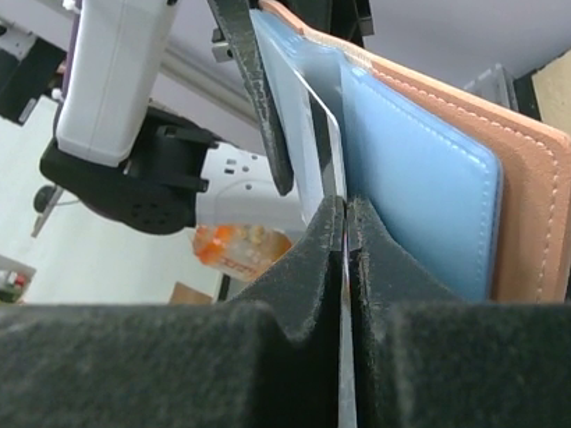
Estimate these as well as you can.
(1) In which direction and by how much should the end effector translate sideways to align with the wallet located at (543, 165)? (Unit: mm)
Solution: Just about 36mm right.
